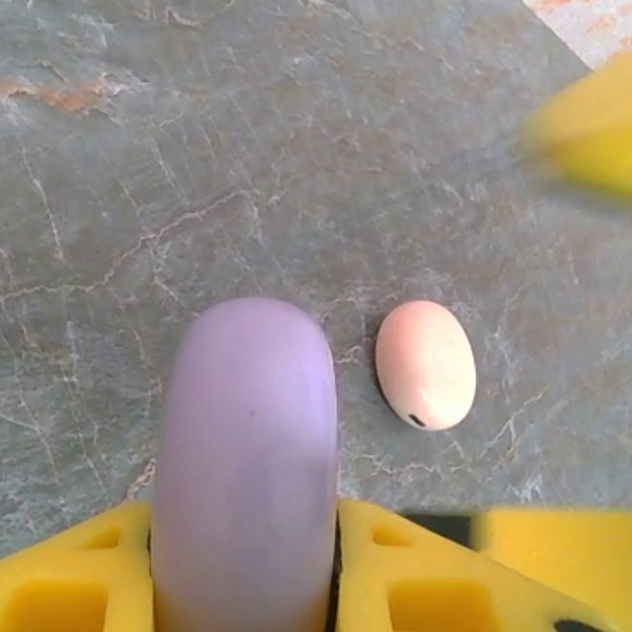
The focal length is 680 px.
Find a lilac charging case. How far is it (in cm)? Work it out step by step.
Location: (249, 438)
Opposite edges: (153, 494), (335, 502)
Apparent span = √((335 − 153)² + (502 − 494)²) = 182 px
Real span ≈ 1.9 cm
Depth = focal length × real span / apparent span = 680 × 1.9 / 182 = 7.1 cm
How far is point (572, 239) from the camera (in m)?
0.46
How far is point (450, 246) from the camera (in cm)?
32.8
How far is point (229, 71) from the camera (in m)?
0.24
